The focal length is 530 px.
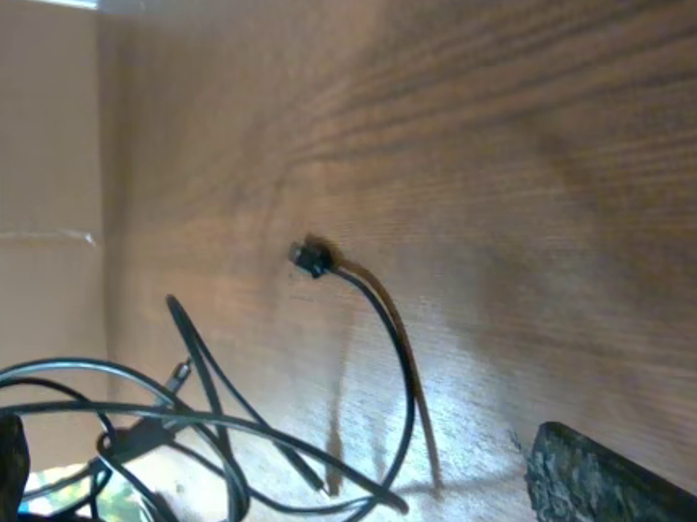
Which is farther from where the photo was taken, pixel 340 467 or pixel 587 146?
pixel 340 467

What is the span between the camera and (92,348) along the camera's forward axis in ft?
2.880

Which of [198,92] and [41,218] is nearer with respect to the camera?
[198,92]

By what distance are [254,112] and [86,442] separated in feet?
2.548

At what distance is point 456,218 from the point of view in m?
0.195

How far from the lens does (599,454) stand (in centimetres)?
8.3

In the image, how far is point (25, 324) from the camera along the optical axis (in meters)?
0.814

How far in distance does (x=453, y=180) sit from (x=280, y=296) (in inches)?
5.95

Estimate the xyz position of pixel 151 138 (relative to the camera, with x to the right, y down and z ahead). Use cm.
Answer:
(-22.3, -13.9, 56.9)

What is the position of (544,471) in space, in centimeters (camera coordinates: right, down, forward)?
(3.3, 3.6, 9.6)

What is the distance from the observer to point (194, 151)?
0.442 meters

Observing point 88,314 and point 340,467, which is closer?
point 340,467

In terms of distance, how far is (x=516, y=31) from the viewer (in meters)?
0.171

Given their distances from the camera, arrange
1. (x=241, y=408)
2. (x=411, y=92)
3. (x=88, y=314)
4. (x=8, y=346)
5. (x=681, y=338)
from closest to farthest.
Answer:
(x=681, y=338), (x=411, y=92), (x=241, y=408), (x=8, y=346), (x=88, y=314)

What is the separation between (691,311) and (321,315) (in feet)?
0.565

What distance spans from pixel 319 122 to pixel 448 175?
97 millimetres

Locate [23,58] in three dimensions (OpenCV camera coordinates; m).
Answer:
(-0.548, -0.342, 0.816)

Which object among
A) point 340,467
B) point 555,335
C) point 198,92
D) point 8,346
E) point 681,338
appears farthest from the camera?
point 8,346

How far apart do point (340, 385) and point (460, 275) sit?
0.325ft

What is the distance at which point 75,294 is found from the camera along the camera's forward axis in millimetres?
862

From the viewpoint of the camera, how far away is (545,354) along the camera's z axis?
0.550 ft

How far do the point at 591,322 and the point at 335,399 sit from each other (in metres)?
0.145

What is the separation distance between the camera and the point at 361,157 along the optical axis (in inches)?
9.49
